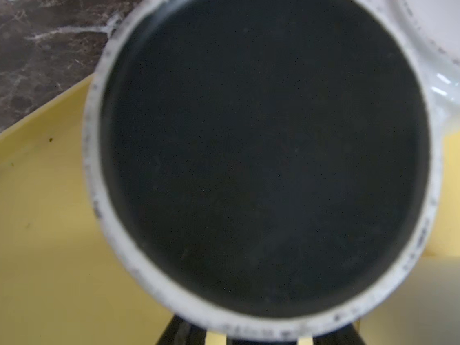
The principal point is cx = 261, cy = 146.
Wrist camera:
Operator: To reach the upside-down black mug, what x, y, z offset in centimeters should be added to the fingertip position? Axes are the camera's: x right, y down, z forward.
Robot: (0.1, -5.2, -3.4)
